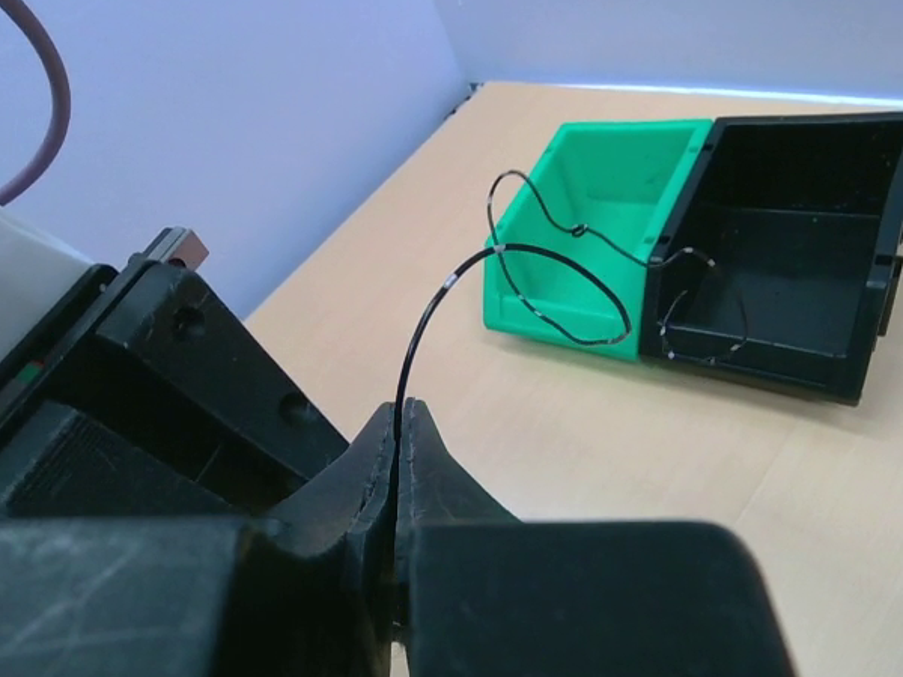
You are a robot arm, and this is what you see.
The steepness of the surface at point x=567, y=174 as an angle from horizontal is 86 deg.
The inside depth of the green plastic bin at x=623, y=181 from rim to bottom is 7.5 centimetres.
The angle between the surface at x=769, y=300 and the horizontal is 0 deg.
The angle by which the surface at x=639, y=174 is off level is 87 deg.
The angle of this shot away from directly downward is 46 deg.
